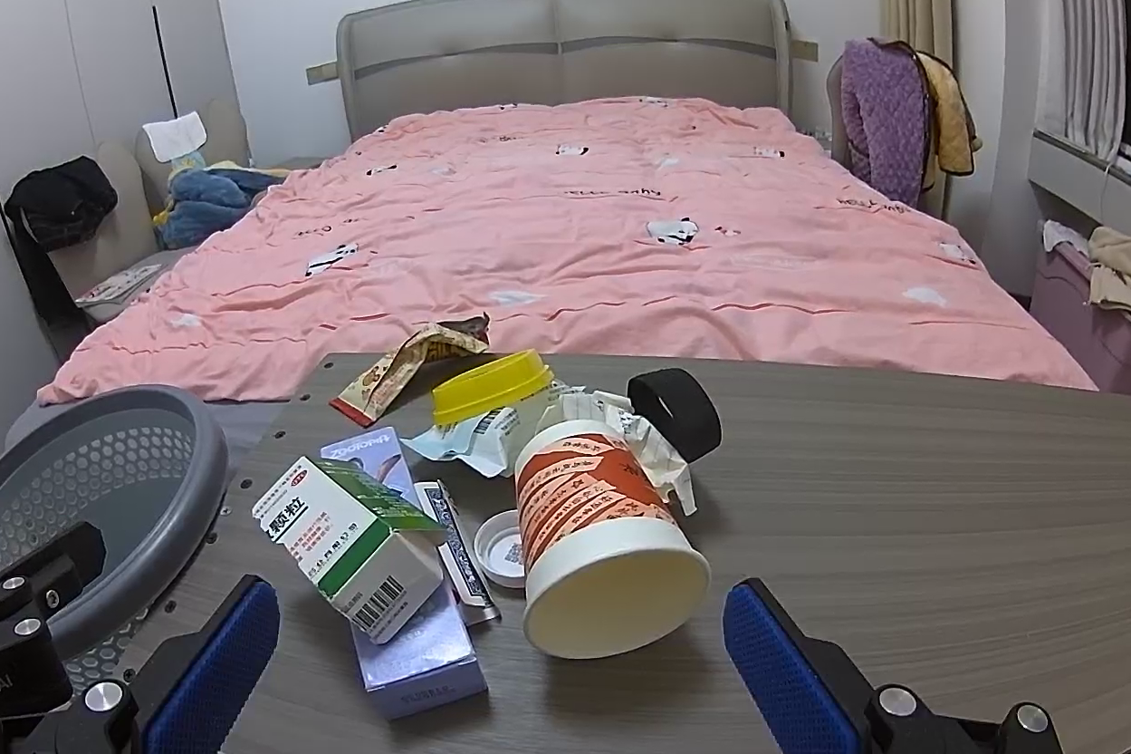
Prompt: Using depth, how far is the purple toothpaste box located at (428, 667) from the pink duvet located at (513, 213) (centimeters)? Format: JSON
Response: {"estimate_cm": 88.1}

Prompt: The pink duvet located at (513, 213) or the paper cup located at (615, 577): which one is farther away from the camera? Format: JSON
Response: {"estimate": "pink duvet"}

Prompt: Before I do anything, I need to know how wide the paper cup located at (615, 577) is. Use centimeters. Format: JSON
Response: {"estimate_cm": 5.8}

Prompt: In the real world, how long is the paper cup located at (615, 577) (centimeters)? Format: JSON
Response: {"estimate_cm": 9.2}

